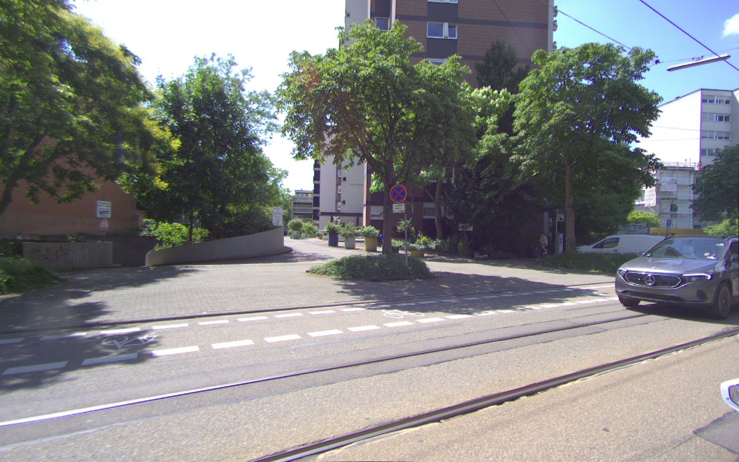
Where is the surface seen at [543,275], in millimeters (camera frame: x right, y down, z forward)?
(6561, 1535, 14552)

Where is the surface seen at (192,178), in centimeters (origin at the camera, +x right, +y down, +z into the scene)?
(-973, -290, 2048)

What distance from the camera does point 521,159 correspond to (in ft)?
61.9

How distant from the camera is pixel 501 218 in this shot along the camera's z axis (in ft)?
73.0

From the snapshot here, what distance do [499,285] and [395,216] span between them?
60.8 ft

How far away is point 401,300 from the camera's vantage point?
8.68m

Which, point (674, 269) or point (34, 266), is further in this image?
point (34, 266)

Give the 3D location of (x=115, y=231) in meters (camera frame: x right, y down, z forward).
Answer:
(-22.72, -0.16, 33.52)

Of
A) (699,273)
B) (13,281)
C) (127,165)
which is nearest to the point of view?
(699,273)

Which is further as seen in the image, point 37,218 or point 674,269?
point 37,218

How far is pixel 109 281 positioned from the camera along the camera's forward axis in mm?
10162

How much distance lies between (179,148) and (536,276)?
20.4 metres

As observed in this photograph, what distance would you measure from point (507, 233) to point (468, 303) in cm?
1646

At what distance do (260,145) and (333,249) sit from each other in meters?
8.40

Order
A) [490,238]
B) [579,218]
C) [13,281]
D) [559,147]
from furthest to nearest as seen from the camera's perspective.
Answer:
[579,218] → [490,238] → [559,147] → [13,281]

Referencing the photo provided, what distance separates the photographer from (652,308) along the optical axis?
8092 millimetres

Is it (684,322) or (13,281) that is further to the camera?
(13,281)

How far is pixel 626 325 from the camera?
6489 millimetres

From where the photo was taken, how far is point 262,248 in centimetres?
2421

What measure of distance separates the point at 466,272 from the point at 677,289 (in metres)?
7.01

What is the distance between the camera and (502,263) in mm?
18688

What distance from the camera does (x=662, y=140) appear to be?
225 ft

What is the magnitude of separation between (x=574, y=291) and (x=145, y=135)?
16004 millimetres
